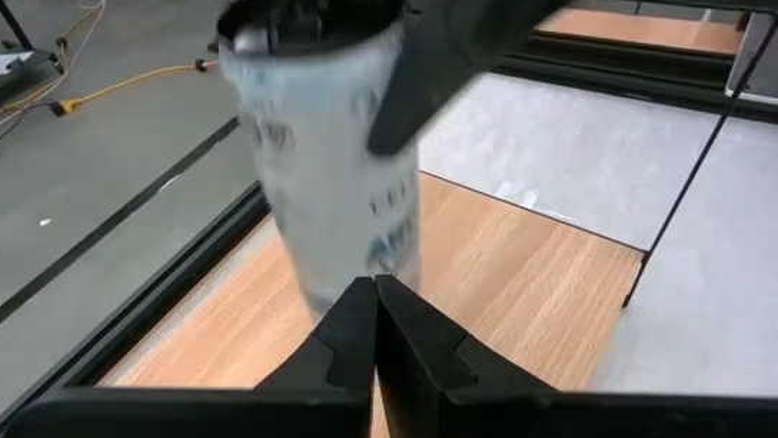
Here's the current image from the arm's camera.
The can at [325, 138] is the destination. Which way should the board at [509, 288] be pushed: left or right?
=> left
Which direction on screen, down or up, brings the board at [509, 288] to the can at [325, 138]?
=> up
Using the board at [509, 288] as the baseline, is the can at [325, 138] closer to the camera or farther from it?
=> closer
